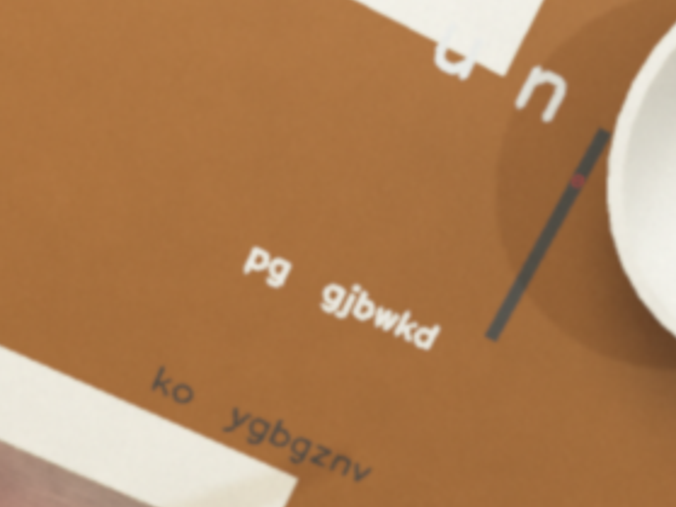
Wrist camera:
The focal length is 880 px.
How much distance lies between point column 340, row 466 and point column 308, row 122, point to point (centimetres)? Reply in plain English.
=> 9.5 cm
Please give distance of point column 318, row 449 from point column 90, row 134. Report lengths in centimetres. Reply in plain English.
=> It comes to 10.2 cm.
From where this photo was taken, how far away is point column 415, row 171 (centimetres)? Reply in plain English.
=> Looks like 21.9 cm.
Quick one: depth of point column 340, row 466 (centimetres)? Reply in plain English.
=> It's roughly 24.5 cm from the lens.
